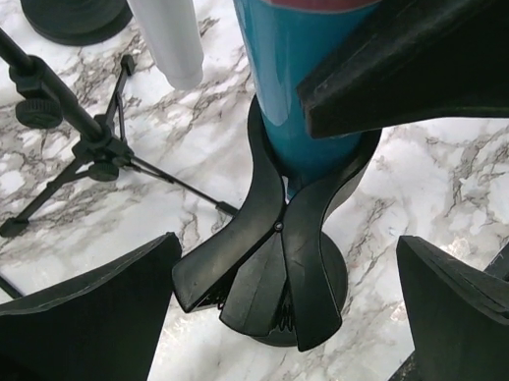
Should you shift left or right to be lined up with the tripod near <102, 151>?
left

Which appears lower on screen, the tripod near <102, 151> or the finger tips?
the finger tips

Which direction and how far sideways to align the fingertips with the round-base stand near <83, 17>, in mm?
left 219

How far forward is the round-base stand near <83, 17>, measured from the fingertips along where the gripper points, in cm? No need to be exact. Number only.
30

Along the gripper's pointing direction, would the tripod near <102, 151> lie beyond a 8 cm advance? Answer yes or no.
yes

